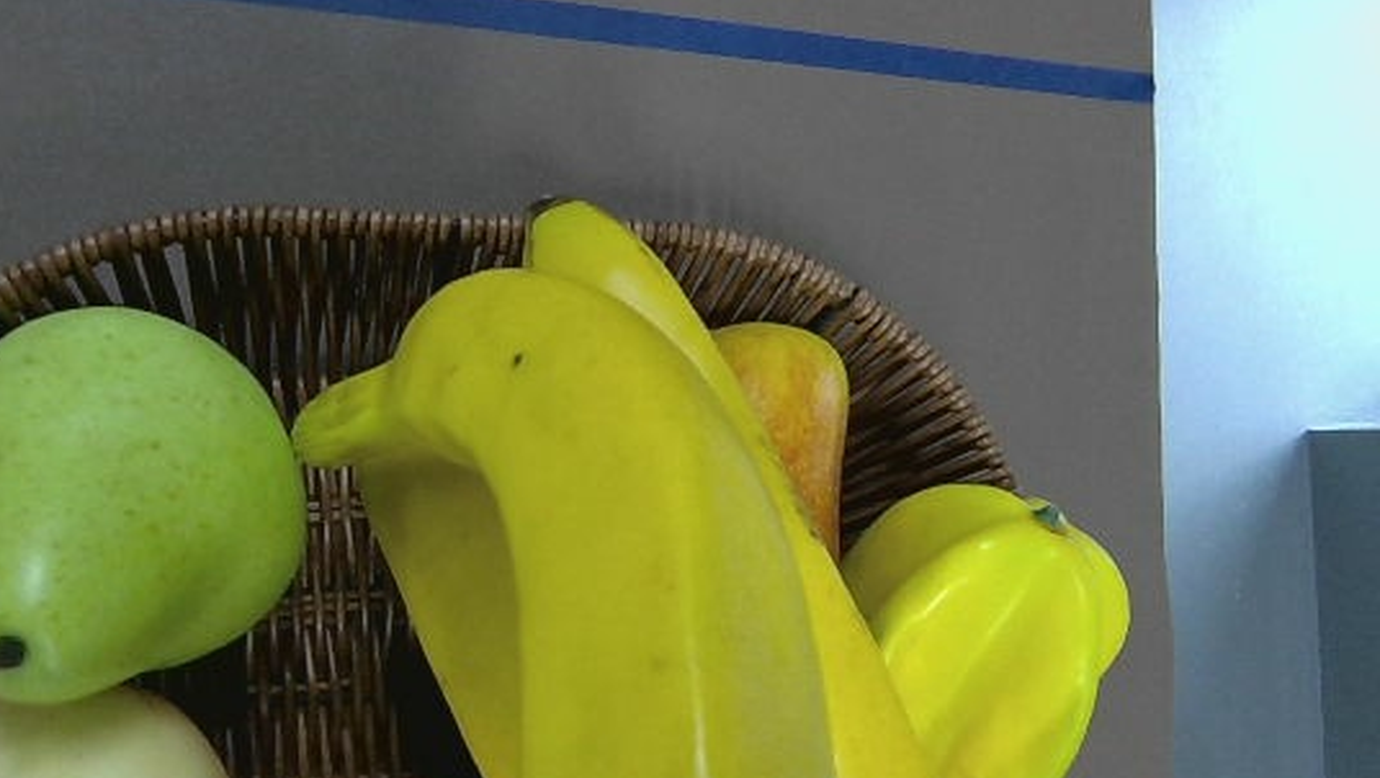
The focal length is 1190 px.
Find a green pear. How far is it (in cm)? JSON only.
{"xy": [119, 483], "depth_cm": 20.9}
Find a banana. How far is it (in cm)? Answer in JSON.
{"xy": [575, 519], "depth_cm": 12.3}
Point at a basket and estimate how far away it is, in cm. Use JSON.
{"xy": [317, 707], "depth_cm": 29.4}
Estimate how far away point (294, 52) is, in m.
0.31
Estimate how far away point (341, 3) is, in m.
0.31
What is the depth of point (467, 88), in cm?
32.3
